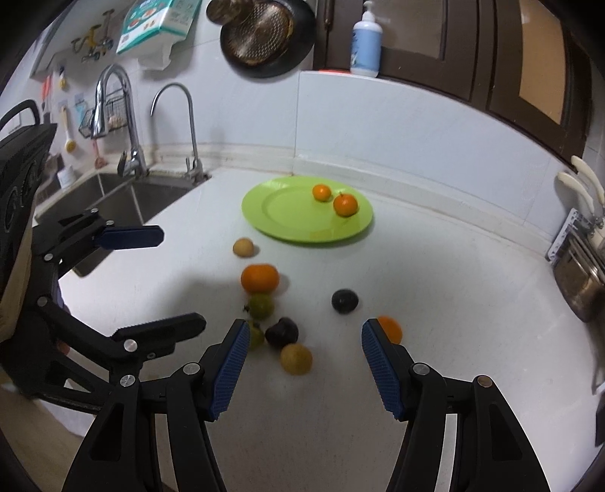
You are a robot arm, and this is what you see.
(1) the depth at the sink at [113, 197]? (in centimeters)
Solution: The range from the camera to the sink at [113, 197] is 49.1 centimeters.
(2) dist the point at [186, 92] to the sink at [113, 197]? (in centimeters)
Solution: In the real scene, the point at [186, 92] and the sink at [113, 197] are separated by 38.0 centimeters, point to point.
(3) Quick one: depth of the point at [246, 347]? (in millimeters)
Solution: The range from the camera to the point at [246, 347] is 109 millimeters.
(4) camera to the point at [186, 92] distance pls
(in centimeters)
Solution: The distance between the lens and the point at [186, 92] is 35.0 centimeters.
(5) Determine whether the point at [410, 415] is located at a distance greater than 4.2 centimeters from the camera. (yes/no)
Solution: Yes
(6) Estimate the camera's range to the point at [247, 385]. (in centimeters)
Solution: The point at [247, 385] lies at roughly 18.1 centimeters from the camera.
